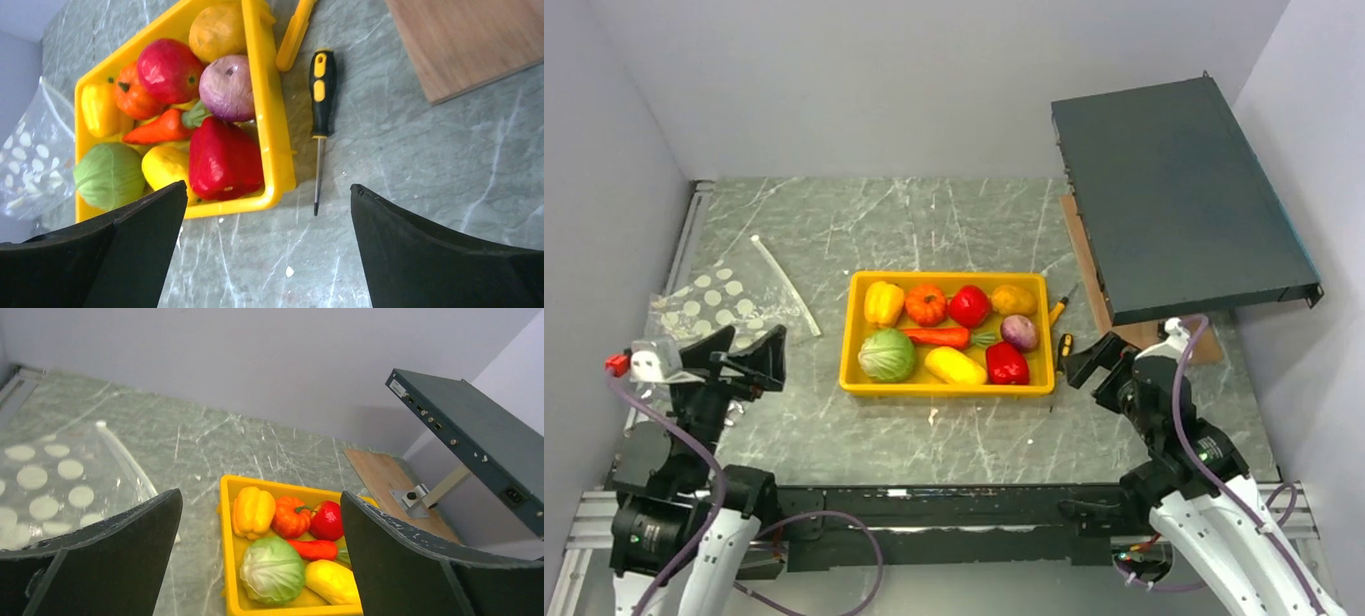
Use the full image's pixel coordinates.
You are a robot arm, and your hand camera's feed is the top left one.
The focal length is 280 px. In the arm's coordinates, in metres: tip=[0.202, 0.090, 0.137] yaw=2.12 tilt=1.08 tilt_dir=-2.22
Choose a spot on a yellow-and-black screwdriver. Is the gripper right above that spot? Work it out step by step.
Yellow-and-black screwdriver: pixel (320, 96)
Spot straight below the gripper: (351, 184)
Error right in the image ≈ -0.019 m
Error up in the image ≈ 0.080 m
Image right, in the arm's axes = (cos(yaw), sin(yaw)) = (cos(2.12), sin(2.12)) = (-0.522, 0.853)
Image up, in the arm's axes = (-sin(yaw), cos(yaw)) = (-0.853, -0.522)
Move = error right · image right + error up · image up = -0.019 · (-0.522, 0.853) + 0.080 · (-0.853, -0.522) = (-0.058, -0.058) m
Target = tip + move = (0.202, 0.090) + (-0.058, -0.058) = (0.144, 0.032) m
Distance to move = √((-0.058)² + (-0.058)²) = 0.082 m
Lined up (within 0.02 m)? 0.082 ≥ 0.02, so no
